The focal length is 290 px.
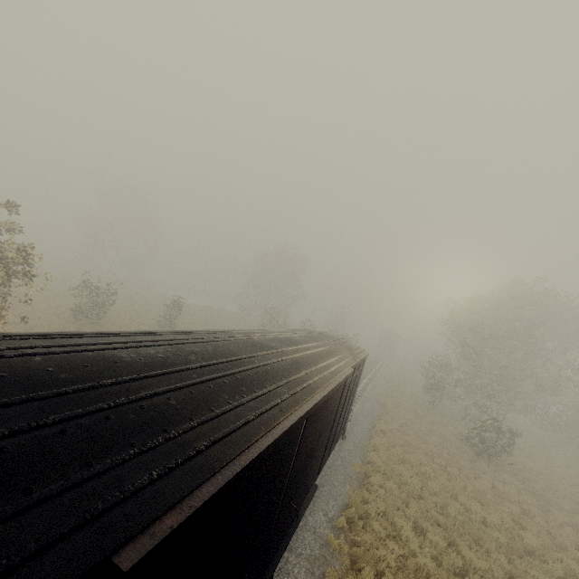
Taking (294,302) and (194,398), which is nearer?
(194,398)

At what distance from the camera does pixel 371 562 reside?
323 inches

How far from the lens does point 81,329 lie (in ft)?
65.9

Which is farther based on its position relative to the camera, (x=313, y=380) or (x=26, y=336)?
(x=313, y=380)

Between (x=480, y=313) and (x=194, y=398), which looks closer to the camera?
(x=194, y=398)

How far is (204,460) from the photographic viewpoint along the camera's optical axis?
240 centimetres

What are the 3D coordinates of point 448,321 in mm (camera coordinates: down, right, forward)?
(3314, 16385, 29875)

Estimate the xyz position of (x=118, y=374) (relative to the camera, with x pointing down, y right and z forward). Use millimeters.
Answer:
(880, -1784, 3012)

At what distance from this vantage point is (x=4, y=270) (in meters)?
10.6

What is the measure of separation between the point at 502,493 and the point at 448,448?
3816mm

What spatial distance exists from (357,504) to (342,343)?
18.2 feet

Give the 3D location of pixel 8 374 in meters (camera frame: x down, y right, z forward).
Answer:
(0.70, -2.30, 2.37)

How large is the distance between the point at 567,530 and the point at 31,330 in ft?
98.0

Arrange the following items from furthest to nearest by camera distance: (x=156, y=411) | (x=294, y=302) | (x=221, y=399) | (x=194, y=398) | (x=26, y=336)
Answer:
(x=294, y=302)
(x=26, y=336)
(x=221, y=399)
(x=194, y=398)
(x=156, y=411)

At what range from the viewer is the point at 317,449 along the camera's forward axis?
7062mm

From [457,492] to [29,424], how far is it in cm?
1774

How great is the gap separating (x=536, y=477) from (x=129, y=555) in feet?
81.9

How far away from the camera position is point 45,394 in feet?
7.36

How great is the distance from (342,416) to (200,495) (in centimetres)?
957

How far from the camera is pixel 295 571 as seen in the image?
7125 millimetres

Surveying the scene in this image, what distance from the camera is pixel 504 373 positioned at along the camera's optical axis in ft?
77.0

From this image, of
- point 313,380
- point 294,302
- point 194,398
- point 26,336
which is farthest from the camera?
point 294,302

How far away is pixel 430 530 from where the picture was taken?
10.4 m
